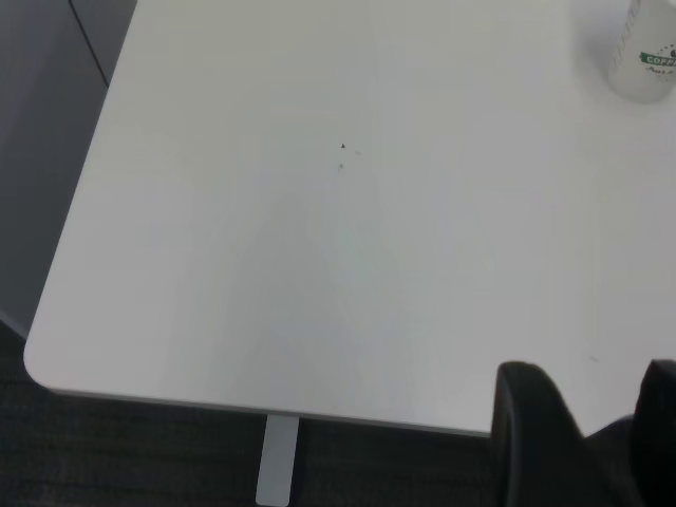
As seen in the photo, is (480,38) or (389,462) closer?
(480,38)

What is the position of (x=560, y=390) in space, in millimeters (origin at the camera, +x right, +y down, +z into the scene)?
(156, 94, 473)

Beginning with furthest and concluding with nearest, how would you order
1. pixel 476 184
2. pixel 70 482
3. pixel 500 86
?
pixel 70 482
pixel 500 86
pixel 476 184

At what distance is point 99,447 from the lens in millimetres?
1286

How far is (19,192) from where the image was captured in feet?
3.08

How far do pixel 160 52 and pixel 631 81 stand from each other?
1.394ft

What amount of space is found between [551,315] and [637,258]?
8.8 cm

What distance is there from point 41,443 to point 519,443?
1.39 m

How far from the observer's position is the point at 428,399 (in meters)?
0.47

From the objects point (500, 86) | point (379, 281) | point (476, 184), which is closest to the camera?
point (379, 281)

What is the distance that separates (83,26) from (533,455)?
1.16 meters

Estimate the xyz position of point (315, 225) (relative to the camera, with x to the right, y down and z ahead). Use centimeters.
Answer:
(-2.5, -2.9, 53.1)

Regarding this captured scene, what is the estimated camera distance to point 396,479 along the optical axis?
1.25 m

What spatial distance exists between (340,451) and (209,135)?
0.86 m

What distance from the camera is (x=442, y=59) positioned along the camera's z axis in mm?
604

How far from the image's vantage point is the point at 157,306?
501 mm

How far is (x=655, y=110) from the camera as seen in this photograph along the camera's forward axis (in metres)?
0.58

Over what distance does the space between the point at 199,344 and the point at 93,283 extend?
0.10 metres

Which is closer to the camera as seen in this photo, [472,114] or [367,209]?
[367,209]

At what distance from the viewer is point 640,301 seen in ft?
1.65

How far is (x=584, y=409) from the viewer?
46.7 centimetres

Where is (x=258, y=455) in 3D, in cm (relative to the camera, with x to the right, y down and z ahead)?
(-17.0, 38.2, 127.2)

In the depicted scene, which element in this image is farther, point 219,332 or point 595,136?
point 595,136
